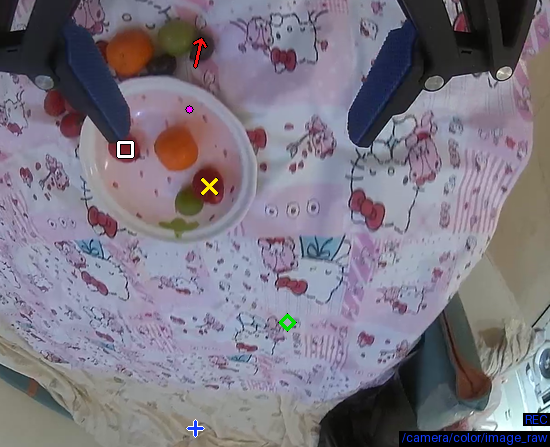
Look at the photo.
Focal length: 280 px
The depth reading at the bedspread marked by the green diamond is 43.7 cm.
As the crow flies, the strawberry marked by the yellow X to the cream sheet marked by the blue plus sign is 128.1 cm.
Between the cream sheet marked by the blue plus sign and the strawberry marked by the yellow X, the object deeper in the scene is the cream sheet.
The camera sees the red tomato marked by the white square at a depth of 25.6 cm.
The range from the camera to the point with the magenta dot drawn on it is 24.8 cm.
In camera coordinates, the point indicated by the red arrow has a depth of 19.4 cm.
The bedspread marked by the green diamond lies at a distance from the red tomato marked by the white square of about 34.5 cm.
